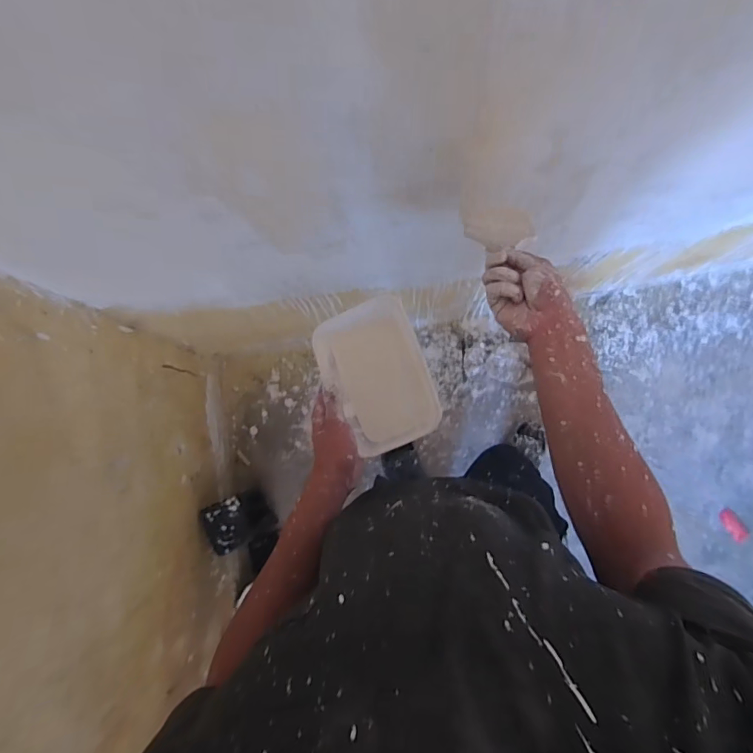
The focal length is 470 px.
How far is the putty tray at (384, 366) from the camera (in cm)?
57.7
